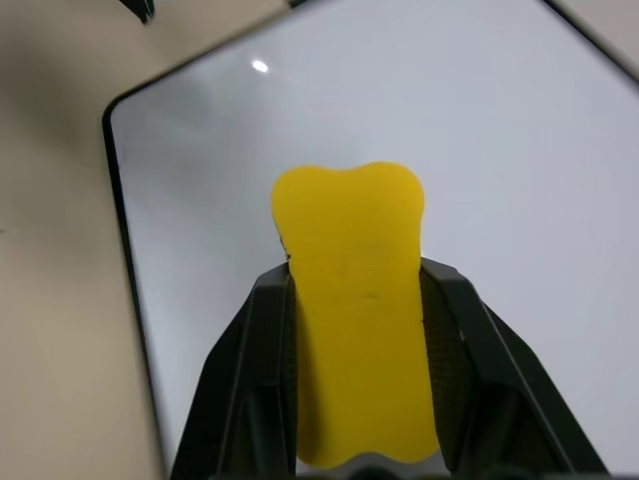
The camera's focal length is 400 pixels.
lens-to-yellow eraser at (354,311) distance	8.8 cm
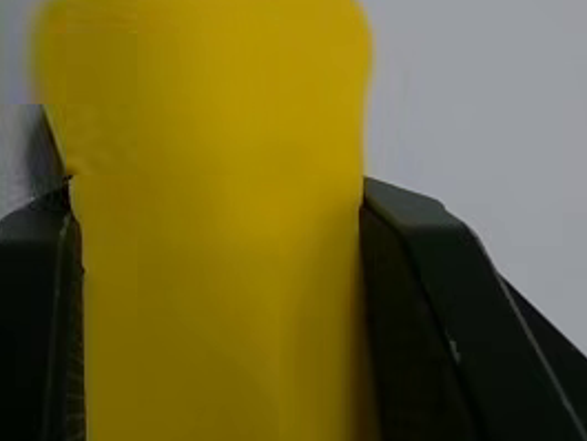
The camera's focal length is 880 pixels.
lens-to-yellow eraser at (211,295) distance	8.7 cm
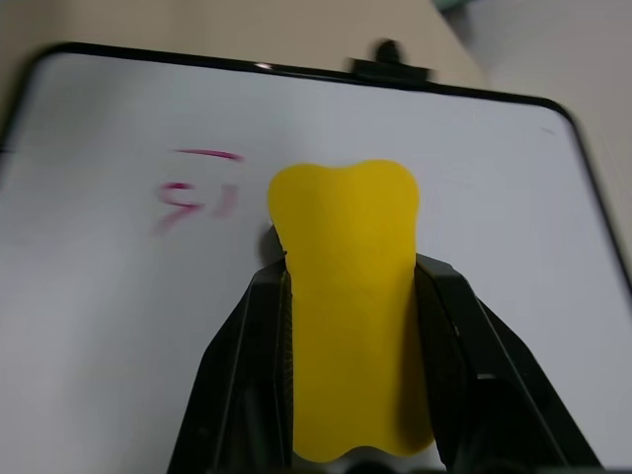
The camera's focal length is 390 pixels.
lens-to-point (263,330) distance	6.9 cm
